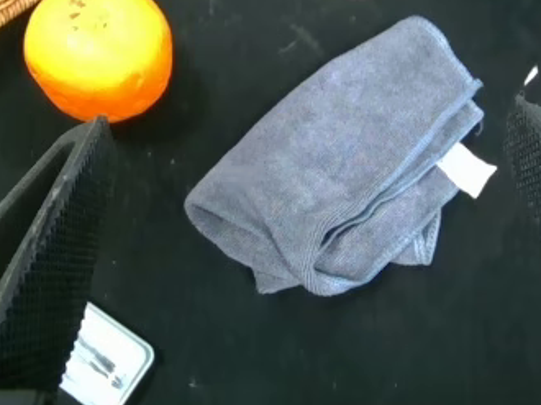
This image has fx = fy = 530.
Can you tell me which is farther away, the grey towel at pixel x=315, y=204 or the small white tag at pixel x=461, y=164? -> Out of the grey towel at pixel x=315, y=204 and the small white tag at pixel x=461, y=164, the one further from the camera is the small white tag.
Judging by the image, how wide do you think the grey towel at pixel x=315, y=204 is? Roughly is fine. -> A gripper closing on the grey towel at pixel x=315, y=204 needs an opening of about 12 cm.
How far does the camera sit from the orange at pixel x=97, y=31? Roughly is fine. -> As far as I can tell, the orange at pixel x=97, y=31 is 24 cm from the camera.
